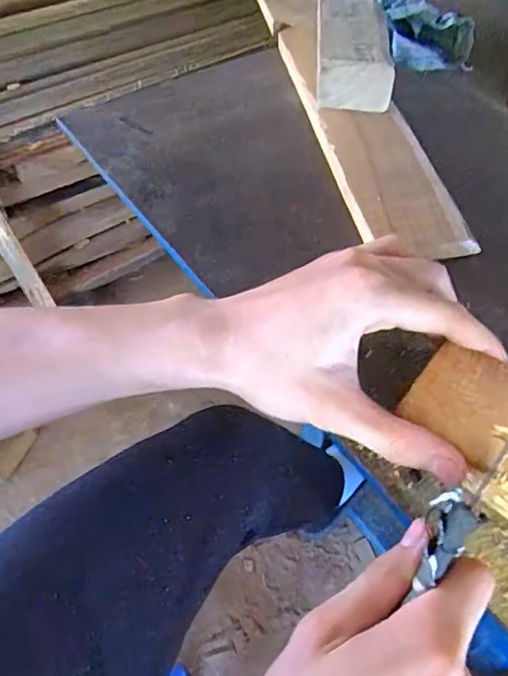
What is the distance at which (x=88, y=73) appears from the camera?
1.204 metres

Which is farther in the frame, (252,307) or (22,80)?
(22,80)

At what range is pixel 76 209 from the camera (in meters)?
1.274

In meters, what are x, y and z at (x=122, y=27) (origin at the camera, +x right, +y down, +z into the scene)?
(-0.317, -0.749, 1.262)

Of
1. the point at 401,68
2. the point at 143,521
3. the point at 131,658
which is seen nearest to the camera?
the point at 131,658

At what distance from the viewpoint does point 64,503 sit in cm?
44.0

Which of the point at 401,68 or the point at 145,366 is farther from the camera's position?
the point at 401,68

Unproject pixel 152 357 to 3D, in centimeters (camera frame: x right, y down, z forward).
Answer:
(-5.1, 1.0, 26.6)

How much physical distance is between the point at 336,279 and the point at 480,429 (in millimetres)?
91

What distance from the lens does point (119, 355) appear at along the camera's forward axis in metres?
0.270

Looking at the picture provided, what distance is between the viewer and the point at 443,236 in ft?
1.129

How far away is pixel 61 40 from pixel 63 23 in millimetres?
44

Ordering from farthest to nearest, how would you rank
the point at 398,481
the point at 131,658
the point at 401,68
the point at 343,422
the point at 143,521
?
the point at 401,68, the point at 143,521, the point at 131,658, the point at 398,481, the point at 343,422

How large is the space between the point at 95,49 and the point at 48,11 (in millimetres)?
134

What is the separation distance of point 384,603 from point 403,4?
19.51 inches

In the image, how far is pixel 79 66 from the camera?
1.204 meters

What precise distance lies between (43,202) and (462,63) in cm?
103.0

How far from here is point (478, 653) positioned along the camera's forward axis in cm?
73.6

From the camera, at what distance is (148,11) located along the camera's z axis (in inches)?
51.08

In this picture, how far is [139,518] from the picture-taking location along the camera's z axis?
17.52 inches

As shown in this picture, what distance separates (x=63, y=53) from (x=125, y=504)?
1.176 metres

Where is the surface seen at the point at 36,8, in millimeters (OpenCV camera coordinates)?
(-473, -719, 1144)

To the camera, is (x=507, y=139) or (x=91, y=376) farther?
(x=507, y=139)
